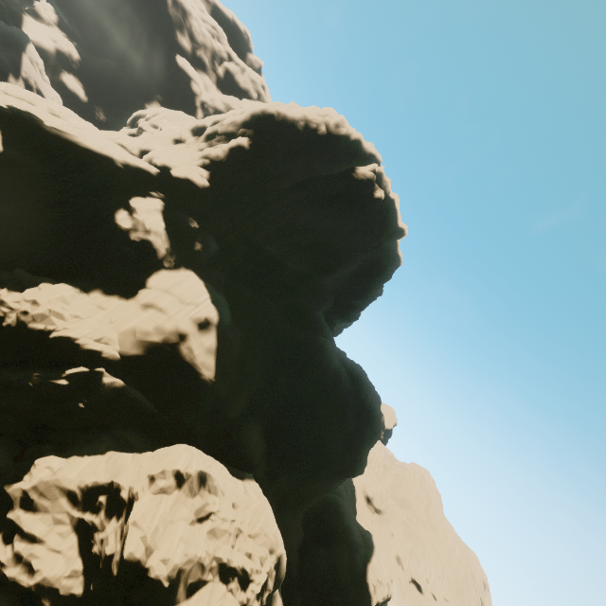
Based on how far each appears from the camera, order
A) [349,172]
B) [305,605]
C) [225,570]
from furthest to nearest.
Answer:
[305,605] → [349,172] → [225,570]

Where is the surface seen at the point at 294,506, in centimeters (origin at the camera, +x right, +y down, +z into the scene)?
(-107, 2409, 3594)

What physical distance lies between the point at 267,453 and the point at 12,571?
20264mm

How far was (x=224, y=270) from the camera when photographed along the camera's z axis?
32625 mm

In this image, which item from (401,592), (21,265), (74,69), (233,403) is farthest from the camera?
(74,69)

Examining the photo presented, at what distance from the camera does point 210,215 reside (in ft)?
101

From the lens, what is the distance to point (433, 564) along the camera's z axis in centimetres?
6631

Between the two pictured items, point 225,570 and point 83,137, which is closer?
point 225,570

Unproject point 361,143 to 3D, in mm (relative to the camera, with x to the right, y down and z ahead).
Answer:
(6342, -17377, 33000)

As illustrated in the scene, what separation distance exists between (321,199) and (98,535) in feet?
103

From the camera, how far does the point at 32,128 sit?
2064 centimetres

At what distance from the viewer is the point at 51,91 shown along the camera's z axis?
59.1 metres

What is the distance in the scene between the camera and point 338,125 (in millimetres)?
31891

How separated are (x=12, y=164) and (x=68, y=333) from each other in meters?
11.9

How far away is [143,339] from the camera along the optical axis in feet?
73.2

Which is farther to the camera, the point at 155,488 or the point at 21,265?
the point at 21,265

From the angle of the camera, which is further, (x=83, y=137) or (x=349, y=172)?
(x=349, y=172)

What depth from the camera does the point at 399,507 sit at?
78.2 m

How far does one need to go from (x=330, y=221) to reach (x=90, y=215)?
2245 cm

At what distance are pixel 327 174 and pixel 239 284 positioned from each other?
49.6ft

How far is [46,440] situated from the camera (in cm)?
1970

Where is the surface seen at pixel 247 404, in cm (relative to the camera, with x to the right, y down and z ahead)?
(-588, 1080, 3216)

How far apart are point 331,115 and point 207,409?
3203 cm
